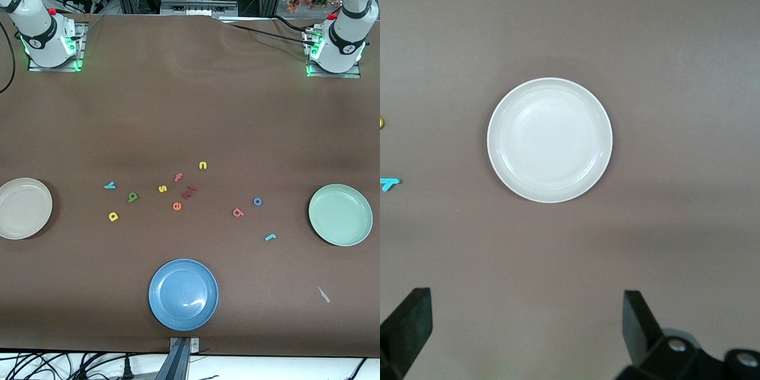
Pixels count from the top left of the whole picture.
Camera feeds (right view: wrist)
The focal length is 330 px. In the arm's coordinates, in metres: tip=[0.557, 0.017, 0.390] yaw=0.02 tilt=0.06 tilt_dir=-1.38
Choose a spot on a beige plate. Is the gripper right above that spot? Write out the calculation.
Beige plate: pixel (551, 140)
Going straight down, the gripper lands at: (540, 173)
Error right in the picture ≈ 0.018 m
Error up in the picture ≈ 0.056 m
Picture right, in the arm's axes = (cos(yaw), sin(yaw)) = (cos(0.02), sin(0.02)) = (1.000, 0.020)
Picture up, in the arm's axes = (-sin(yaw), cos(yaw)) = (-0.020, 1.000)
Move = error right × picture right + error up × picture up = 0.018 × (1.000, 0.020) + 0.056 × (-0.020, 1.000) = (0.017, 0.056) m
Goal = tip + move = (0.557, 0.017) + (0.017, 0.056) = (0.574, 0.073) m
Length of the move = √(0.017² + 0.056²) = 0.059 m
Lined up (within 0.02 m)? 0.059 ≥ 0.02, so no
